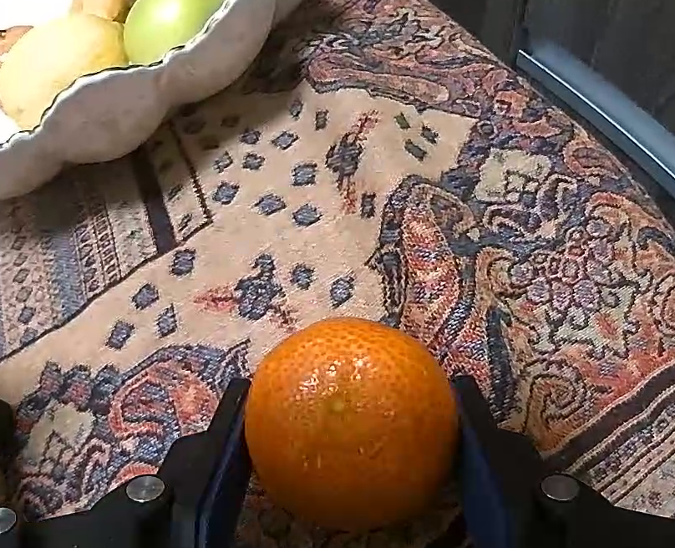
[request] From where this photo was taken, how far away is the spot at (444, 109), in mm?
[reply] 204 mm.
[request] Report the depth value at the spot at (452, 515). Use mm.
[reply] 125 mm.
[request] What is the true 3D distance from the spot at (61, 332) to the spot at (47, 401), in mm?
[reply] 27 mm.
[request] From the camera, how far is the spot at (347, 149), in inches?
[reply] 7.2 in.
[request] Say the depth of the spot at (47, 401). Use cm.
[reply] 15.6 cm.
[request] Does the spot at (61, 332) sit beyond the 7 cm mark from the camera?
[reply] Yes.
